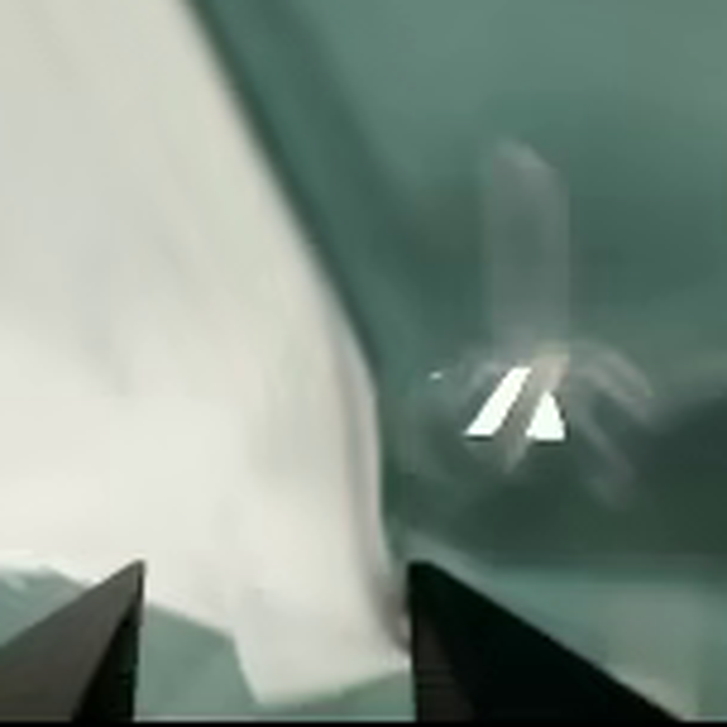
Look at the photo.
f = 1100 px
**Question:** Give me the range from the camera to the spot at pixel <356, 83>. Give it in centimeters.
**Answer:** Approximately 14.1 centimeters.

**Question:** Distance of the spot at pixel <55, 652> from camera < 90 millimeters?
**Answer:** No.

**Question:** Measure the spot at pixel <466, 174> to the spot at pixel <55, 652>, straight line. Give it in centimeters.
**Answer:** Approximately 8.4 centimeters.

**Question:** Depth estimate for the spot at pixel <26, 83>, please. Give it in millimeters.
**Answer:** Approximately 170 millimeters.

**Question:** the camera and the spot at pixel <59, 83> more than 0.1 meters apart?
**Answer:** Yes.

